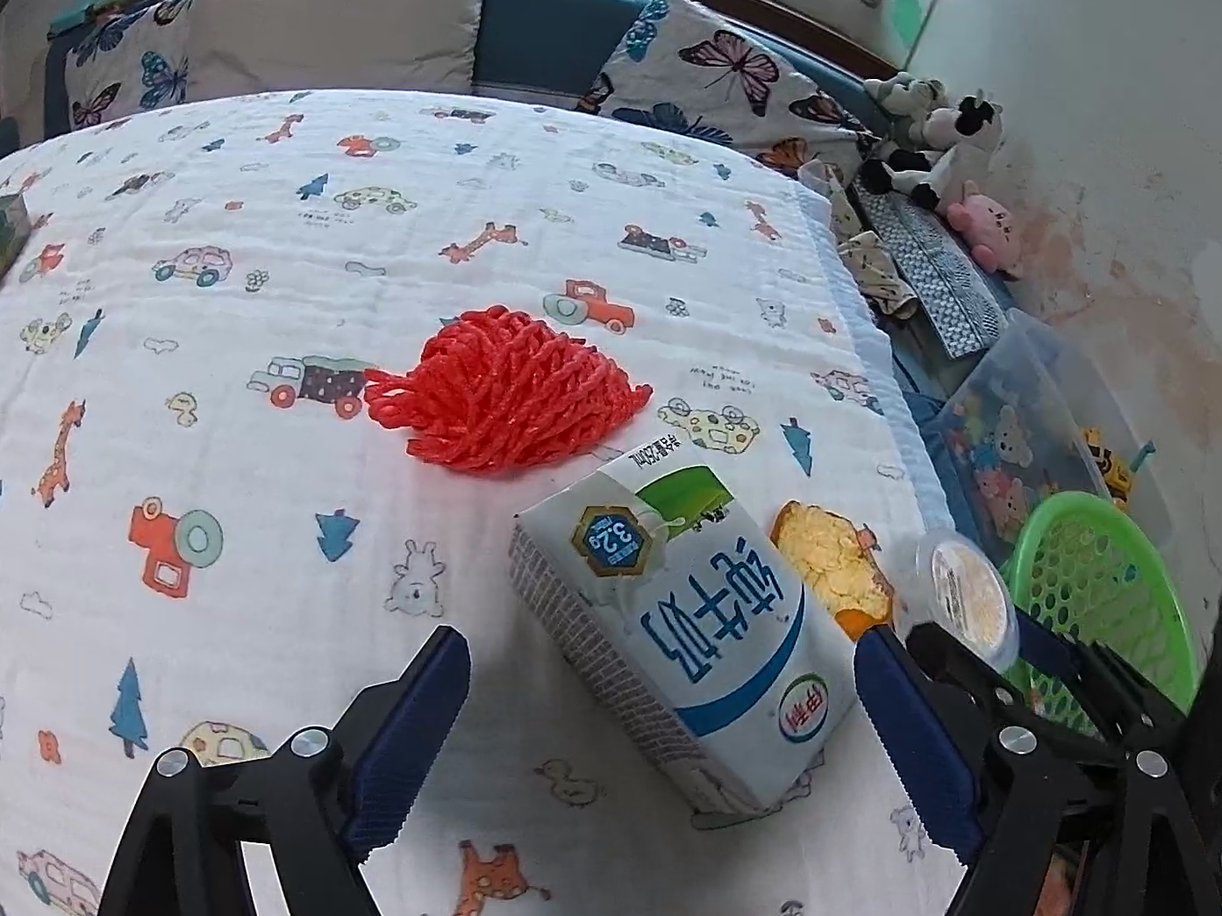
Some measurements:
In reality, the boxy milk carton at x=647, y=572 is 72 millimetres wide.
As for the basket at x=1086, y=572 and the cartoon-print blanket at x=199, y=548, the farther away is the basket.
